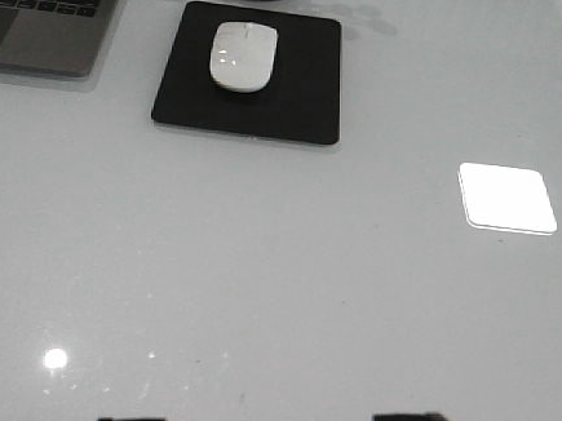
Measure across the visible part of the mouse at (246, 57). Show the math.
True span: about 5.8 cm
Edge pixels: (210, 51), (273, 62)
Span in pixels = sqrt((273 - 210)^2 + (62 - 51)^2) = 64 px
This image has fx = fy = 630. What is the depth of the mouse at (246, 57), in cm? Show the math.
Depth = focal length * true span / span in pixels = 630 * 5.8 / 64 = 57.1 cm
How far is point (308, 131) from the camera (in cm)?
55.4
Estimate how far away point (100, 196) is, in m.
0.484
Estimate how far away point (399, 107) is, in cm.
59.0
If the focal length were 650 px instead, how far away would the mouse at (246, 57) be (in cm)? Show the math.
Depth = focal length * true span / span in pixels = 650 * 5.8 / 64 = 58.9 cm
